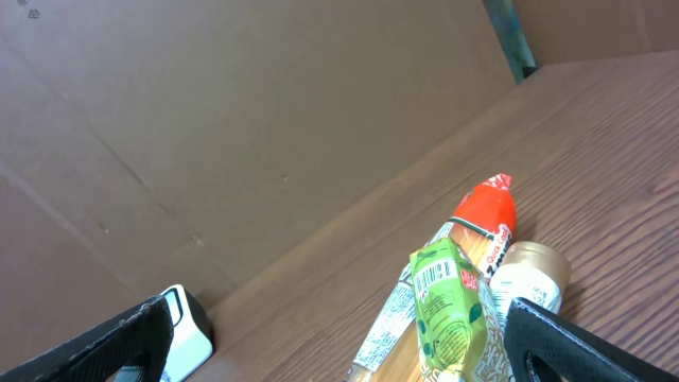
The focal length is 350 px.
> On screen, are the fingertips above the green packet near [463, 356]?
yes
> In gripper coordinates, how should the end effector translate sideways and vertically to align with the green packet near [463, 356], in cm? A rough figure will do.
right 7 centimetres / down 9 centimetres
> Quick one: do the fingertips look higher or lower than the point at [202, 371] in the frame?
higher
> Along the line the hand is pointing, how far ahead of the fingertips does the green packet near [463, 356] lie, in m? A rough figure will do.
0.06 metres
